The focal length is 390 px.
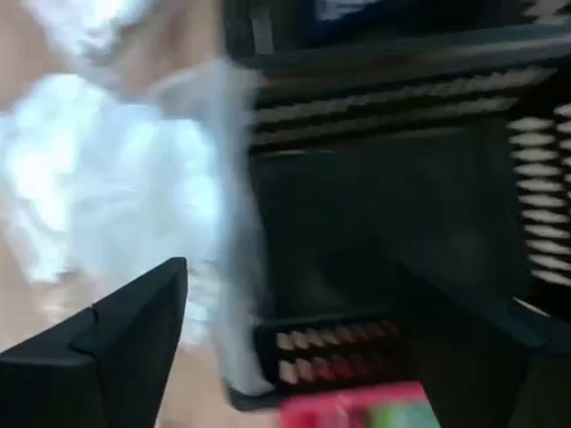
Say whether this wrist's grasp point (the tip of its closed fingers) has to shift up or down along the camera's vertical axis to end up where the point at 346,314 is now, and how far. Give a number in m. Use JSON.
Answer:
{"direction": "down", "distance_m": 0.030}

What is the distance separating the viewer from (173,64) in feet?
0.623

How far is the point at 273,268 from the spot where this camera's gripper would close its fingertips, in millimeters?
80

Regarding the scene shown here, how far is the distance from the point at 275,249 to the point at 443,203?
0.084 meters

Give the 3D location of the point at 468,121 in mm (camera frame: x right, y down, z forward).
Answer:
(87, -44, 191)

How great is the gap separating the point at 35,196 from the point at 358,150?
150 mm

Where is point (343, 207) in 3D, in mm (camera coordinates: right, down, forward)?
(27, -3, 191)

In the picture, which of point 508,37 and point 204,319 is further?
point 204,319

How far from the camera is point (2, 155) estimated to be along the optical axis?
16.4 centimetres

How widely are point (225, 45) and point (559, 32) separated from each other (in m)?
0.116

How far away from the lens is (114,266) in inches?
7.36

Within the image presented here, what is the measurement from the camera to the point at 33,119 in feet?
0.519

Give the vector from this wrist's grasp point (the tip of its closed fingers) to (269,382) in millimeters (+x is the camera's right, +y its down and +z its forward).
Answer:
(-8, 42, 30)

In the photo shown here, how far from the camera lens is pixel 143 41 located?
18.8 centimetres

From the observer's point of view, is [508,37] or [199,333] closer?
[508,37]

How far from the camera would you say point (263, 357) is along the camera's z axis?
0.146 metres

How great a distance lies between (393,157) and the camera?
192 mm

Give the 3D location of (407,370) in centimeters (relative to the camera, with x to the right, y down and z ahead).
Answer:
(4.4, 5.7, 14.4)

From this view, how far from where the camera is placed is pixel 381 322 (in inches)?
7.09

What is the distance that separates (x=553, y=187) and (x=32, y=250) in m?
0.239

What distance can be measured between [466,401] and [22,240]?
0.192 meters

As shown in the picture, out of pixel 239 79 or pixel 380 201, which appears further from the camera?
pixel 380 201

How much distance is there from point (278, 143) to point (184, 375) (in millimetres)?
122

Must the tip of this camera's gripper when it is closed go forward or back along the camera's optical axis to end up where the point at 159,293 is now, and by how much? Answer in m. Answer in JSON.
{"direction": "back", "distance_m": 0.028}

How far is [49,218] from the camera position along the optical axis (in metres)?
0.164
